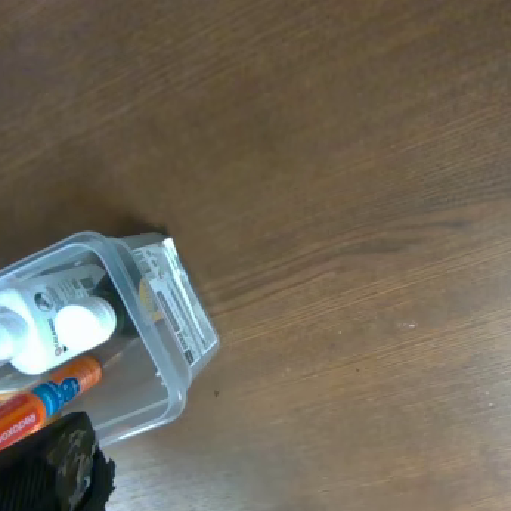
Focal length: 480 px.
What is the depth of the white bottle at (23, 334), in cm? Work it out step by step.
Actual size ≈ 5.9 cm
Edges: (6, 288), (38, 372)
Apparent size = √((38 − 6)² + (372 − 288)²) = 90 px
Distance = focal length × actual size / apparent size = 480 × 5.9 / 90 = 31.5 cm
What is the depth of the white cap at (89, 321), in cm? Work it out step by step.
Actual size ≈ 3.6 cm
Edges: (57, 336), (114, 311)
Apparent size = √((114 − 57)² + (336 − 311)²) = 62 px
Distance = focal length × actual size / apparent size = 480 × 3.6 / 62 = 27.9 cm
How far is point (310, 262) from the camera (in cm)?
37.5
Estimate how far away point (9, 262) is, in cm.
42.1
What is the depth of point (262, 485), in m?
0.425
